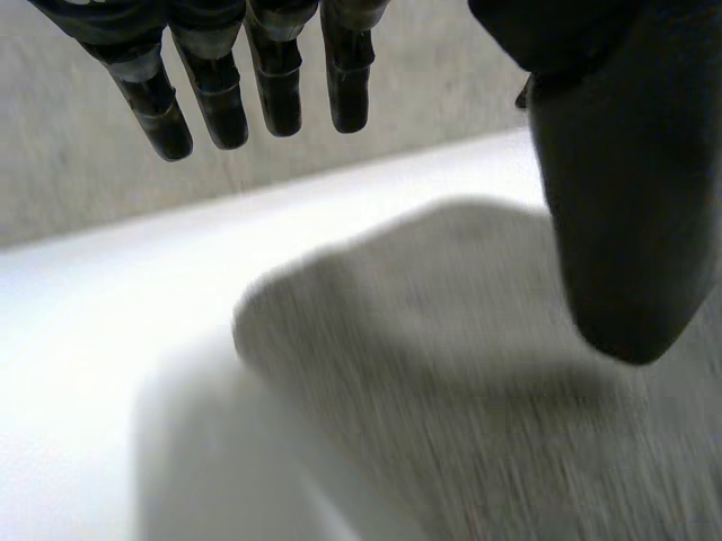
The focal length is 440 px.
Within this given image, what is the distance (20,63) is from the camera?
1.703 ft

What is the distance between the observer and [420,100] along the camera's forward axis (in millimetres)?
777

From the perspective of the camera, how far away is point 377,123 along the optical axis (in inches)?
29.59

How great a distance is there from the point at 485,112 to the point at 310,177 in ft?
1.240

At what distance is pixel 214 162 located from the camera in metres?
0.654

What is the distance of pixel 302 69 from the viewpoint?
667 millimetres

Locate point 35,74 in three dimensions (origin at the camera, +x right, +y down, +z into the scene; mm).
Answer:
(-393, -240, 528)

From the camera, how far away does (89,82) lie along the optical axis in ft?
1.817

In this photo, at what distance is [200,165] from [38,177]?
19.9 cm

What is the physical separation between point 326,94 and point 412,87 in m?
0.161

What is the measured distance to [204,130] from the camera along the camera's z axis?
62.9 centimetres

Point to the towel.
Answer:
(451, 373)

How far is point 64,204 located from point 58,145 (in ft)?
0.247

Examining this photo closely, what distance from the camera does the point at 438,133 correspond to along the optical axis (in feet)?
2.676

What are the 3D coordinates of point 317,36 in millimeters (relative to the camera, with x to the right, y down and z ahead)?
(-67, -357, 660)
